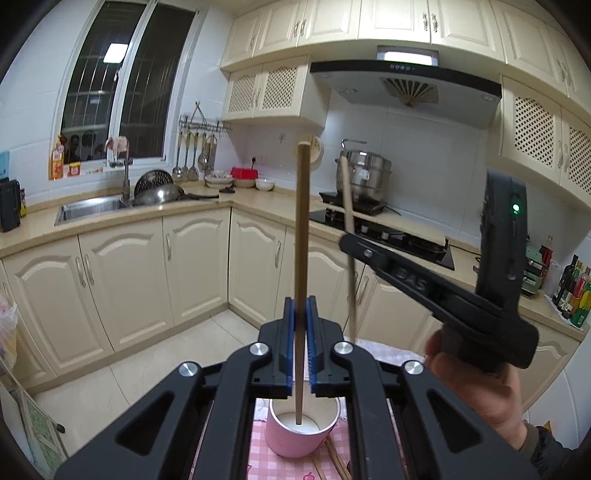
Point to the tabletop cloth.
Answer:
(258,451)

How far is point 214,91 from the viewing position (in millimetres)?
1362

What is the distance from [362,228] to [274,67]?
3.960 feet

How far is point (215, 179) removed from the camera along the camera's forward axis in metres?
1.522

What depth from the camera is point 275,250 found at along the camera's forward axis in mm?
1139

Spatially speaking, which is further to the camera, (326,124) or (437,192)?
(326,124)

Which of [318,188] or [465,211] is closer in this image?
[465,211]

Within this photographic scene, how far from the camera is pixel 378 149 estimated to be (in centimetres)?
126.4

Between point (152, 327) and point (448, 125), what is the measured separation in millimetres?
2043

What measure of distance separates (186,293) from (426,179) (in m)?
1.543

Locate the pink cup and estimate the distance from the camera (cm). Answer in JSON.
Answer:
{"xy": [295, 441], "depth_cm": 18.4}

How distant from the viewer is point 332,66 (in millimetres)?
804

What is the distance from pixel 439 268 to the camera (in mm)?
741

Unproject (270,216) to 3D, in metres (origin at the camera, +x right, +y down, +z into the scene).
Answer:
(-0.131, -0.147, 1.100)

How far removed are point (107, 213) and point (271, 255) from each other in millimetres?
839

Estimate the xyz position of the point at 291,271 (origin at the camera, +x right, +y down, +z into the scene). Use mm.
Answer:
(-32, 121, 1107)

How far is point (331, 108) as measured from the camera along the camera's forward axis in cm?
134.5

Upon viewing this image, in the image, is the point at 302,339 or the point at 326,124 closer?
the point at 302,339

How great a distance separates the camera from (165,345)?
108.3cm
